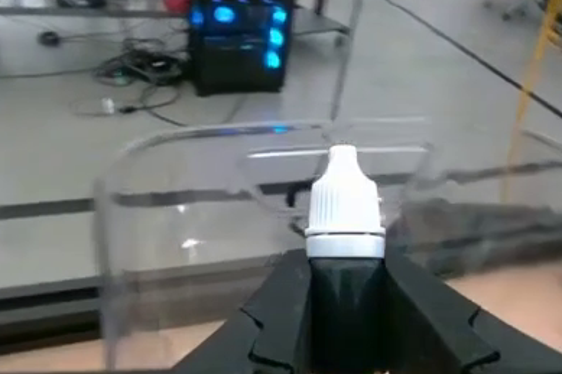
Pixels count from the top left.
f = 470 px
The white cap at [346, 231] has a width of 1.4 cm.
